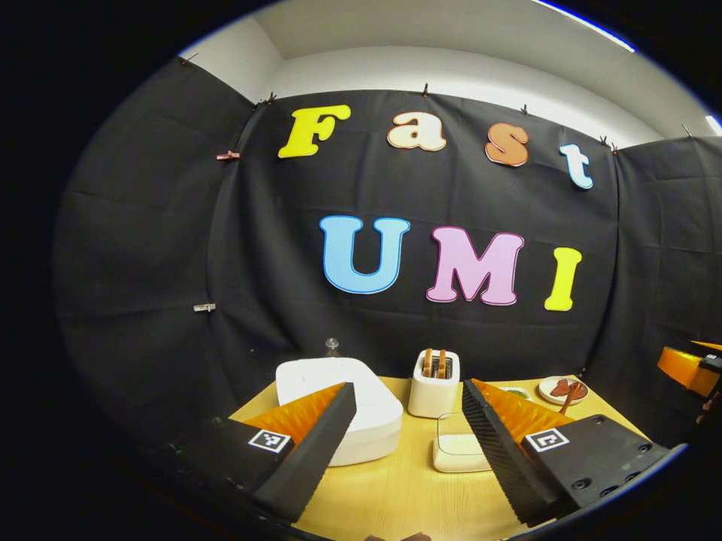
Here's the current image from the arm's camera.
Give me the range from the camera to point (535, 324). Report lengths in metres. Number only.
0.691
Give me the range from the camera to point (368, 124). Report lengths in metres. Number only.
0.807
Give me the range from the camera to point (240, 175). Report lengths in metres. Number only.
0.873
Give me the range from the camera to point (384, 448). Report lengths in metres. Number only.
0.339
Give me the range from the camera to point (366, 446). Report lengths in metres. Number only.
0.317
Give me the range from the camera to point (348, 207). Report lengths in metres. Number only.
0.840
